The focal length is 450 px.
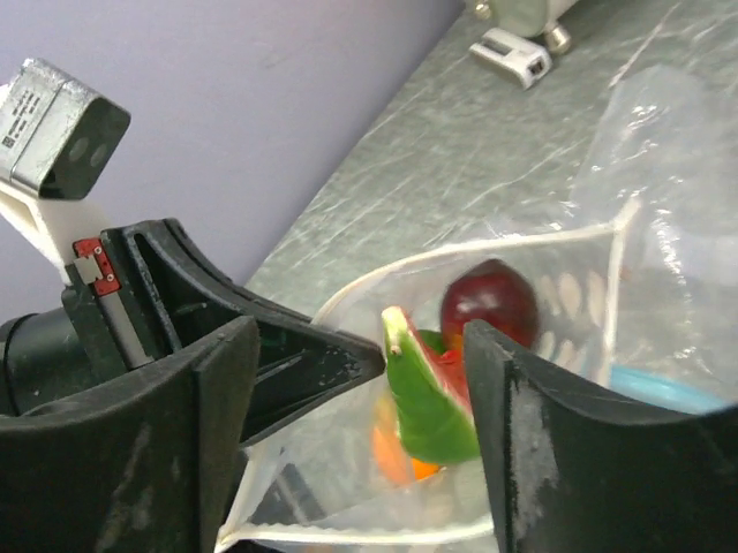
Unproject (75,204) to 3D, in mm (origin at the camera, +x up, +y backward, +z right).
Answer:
(27, -174, -117)

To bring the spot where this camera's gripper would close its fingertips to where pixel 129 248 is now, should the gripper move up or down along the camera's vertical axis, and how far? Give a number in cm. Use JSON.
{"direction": "up", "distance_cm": 2.6}

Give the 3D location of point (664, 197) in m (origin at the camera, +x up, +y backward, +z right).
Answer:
(0.060, -0.358, 0.229)

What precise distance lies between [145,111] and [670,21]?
21.37 inches

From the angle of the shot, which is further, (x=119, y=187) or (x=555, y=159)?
(x=119, y=187)

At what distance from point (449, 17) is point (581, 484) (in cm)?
72.5

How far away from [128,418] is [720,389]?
33.6 centimetres

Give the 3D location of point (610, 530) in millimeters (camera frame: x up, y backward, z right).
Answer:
(-39, -67, 35)

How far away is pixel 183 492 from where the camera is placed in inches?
3.49

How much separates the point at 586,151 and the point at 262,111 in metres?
0.38

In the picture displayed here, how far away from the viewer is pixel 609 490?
0.207 feet

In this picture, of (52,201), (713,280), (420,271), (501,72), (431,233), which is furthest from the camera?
(501,72)

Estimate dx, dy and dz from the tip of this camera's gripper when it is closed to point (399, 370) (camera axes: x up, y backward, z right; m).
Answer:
(-0.024, -0.039, 0.012)

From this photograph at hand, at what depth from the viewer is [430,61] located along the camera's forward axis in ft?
2.03

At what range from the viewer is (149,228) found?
17.0cm

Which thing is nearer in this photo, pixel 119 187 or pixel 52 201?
pixel 52 201

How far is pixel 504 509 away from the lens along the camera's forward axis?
107mm

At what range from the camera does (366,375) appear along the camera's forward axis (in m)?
0.21

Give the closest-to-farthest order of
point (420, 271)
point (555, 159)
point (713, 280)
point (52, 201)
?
point (52, 201) < point (420, 271) < point (713, 280) < point (555, 159)

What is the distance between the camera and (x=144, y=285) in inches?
6.70

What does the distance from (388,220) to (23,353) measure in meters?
0.39

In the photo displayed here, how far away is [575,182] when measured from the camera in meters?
0.41

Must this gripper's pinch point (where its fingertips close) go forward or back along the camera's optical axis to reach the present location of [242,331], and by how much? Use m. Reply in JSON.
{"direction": "back", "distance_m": 0.021}

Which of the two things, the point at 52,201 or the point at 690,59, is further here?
the point at 690,59

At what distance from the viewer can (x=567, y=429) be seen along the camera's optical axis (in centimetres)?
7.4

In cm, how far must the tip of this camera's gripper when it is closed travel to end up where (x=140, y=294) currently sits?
8.7
